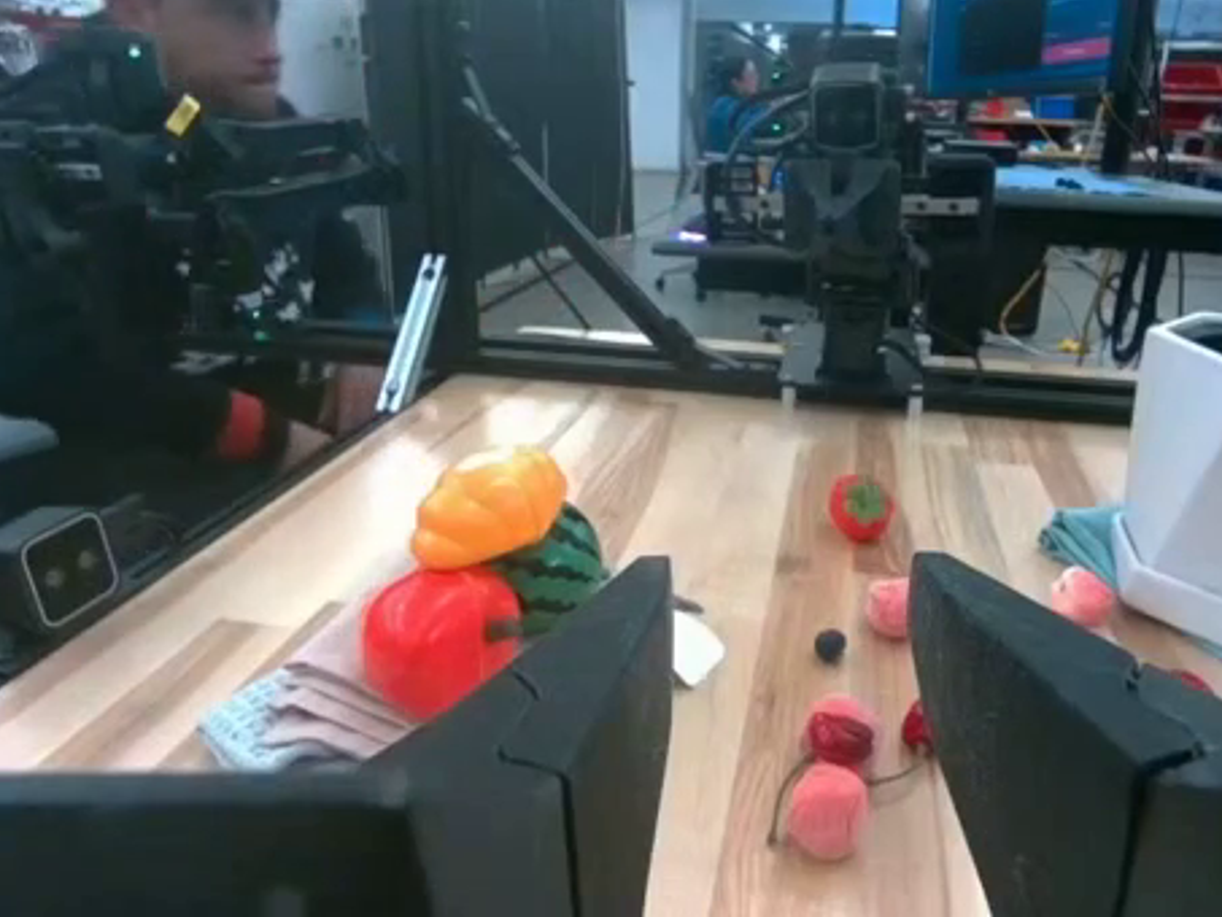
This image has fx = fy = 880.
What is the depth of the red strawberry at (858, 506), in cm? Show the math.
True span: about 3.9 cm
Edge pixels: (835, 483), (883, 531)
Span in pixels = sqrt((883 - 835)^2 + (531 - 483)^2) = 68 px
Depth = focal length * true span / span in pixels = 880 * 3.9 / 68 = 50.5 cm
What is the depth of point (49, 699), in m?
0.370
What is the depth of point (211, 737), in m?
0.326
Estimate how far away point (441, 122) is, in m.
0.728
